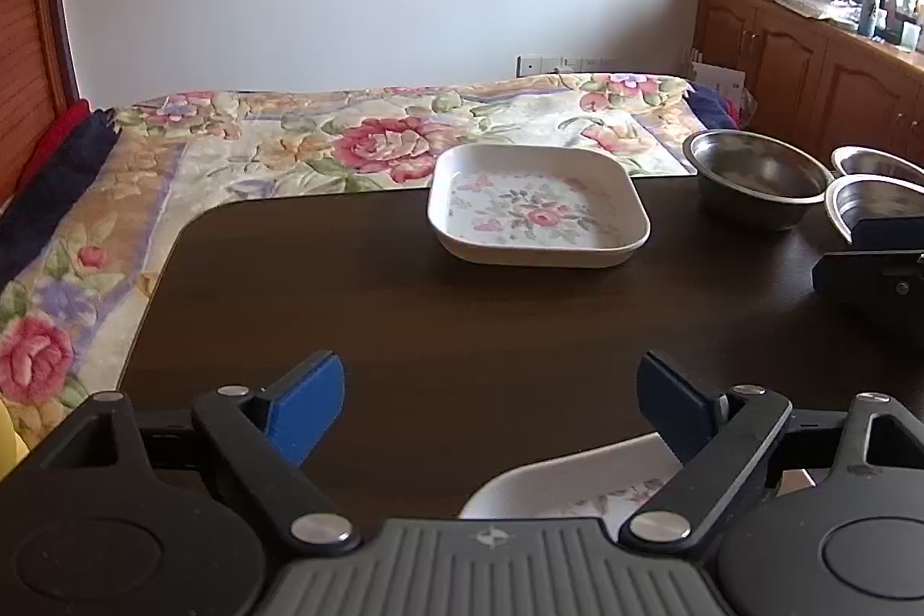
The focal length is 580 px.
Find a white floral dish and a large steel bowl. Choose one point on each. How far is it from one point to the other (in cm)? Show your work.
White floral dish: pixel (525, 205), depth ≈ 42.0 cm
Large steel bowl: pixel (850, 161), depth ≈ 47.1 cm
Gap in the image plane ≈ 31.7 cm
Depth gap = 47.1 - 42.0 = 5.1 cm
Total distance = √(gap in the image plane² + depth gap²) = √(31.7² + 5.1²) = 32.1 cm
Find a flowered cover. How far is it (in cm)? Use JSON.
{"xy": [55, 341], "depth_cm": 52.4}
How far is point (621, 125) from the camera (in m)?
1.25
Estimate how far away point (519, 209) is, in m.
0.42
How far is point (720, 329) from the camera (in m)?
0.32
